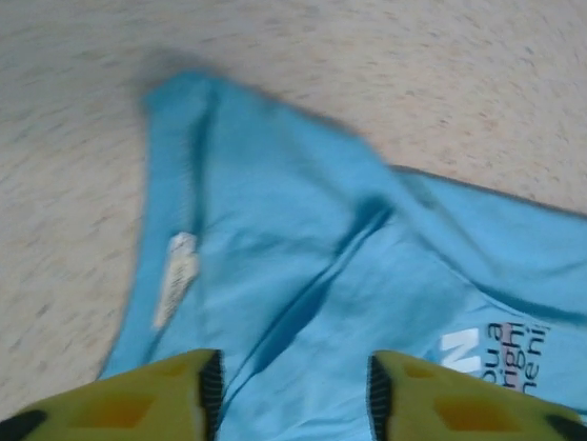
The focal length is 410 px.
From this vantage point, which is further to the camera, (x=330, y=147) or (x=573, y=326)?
(x=573, y=326)

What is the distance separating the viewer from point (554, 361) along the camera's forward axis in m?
0.302

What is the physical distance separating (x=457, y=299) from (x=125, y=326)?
0.188 meters

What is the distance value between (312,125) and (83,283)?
142mm

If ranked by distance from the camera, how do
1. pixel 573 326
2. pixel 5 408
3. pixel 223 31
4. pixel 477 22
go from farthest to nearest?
1. pixel 573 326
2. pixel 477 22
3. pixel 223 31
4. pixel 5 408

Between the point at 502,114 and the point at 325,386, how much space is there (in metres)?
0.218

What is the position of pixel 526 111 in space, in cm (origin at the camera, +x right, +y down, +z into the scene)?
(16.7, -7.9, 29.4)

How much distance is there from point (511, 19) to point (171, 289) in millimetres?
293

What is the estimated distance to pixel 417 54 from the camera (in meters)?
0.262

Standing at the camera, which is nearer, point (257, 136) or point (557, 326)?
point (257, 136)

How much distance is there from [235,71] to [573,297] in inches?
11.54

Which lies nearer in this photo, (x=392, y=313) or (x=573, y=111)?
(x=392, y=313)

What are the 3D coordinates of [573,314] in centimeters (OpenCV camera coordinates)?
(21.1, 7.1, 30.8)

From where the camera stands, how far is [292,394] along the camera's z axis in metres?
0.222

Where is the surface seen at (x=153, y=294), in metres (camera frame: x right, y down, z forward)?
(-0.072, 0.037, 0.207)

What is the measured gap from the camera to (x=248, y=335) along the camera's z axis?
217mm

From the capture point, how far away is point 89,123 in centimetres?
19.8

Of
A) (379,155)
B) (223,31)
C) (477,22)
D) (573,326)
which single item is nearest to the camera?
(223,31)

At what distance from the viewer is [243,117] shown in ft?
0.682

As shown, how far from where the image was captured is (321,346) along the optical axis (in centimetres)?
21.8

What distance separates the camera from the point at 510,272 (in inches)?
11.30

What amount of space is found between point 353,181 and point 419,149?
0.062m

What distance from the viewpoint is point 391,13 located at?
10.08 inches
